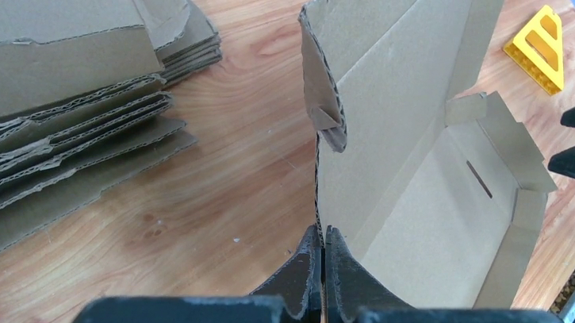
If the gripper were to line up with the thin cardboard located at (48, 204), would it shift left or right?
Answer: Left.
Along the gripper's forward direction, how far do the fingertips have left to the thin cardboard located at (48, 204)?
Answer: ~14 mm.
